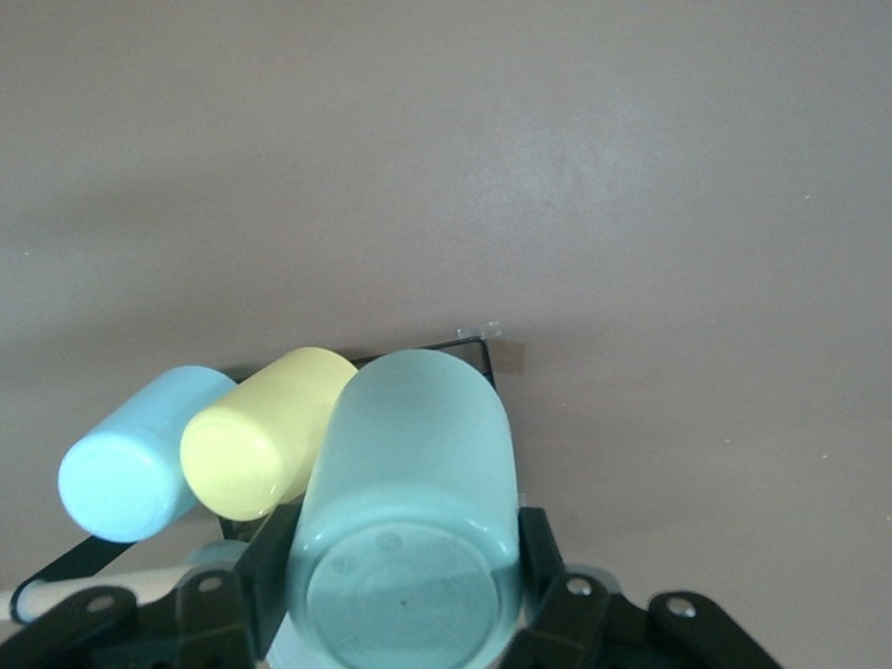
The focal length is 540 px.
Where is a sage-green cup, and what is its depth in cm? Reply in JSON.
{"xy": [404, 502], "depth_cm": 12.2}
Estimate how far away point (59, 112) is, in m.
0.39
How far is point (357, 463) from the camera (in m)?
0.14
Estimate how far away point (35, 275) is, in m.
0.41
